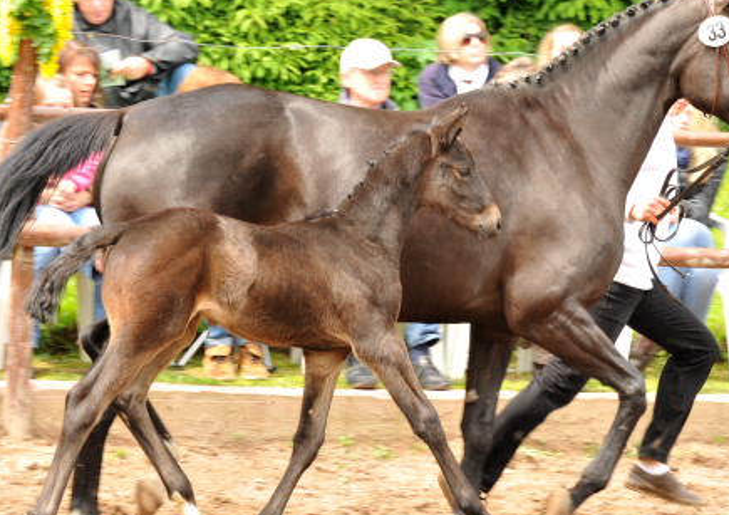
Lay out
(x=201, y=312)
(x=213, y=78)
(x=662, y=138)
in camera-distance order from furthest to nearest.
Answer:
(x=213, y=78)
(x=662, y=138)
(x=201, y=312)

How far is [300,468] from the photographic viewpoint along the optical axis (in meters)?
8.78

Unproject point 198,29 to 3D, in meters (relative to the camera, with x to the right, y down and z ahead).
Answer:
(-1.26, -1.73, 19.51)

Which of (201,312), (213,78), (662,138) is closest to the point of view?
(201,312)

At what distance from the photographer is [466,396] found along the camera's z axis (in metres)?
9.90

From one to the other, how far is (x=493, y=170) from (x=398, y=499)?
175cm

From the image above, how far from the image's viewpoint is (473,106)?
957cm

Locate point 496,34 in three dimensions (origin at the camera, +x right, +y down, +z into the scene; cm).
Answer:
(109, -184, 2117)

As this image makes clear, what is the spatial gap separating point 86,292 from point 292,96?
137 inches

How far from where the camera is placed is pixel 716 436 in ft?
40.0

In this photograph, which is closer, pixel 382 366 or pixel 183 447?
pixel 382 366

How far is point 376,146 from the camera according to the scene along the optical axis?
30.0 ft

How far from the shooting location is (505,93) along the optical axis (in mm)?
9673

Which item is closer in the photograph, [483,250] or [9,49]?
[483,250]

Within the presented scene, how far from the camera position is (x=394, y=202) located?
341 inches

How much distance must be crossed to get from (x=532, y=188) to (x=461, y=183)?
0.61 metres

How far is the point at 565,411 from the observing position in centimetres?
1202

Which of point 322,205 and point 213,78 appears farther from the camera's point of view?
point 213,78

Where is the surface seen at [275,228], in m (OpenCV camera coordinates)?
(-0.29, -0.09, 8.34)

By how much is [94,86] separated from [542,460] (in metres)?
2.91

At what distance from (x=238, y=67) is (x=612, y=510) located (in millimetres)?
8995

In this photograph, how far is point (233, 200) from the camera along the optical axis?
8956 mm

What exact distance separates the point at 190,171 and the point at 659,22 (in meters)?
1.96
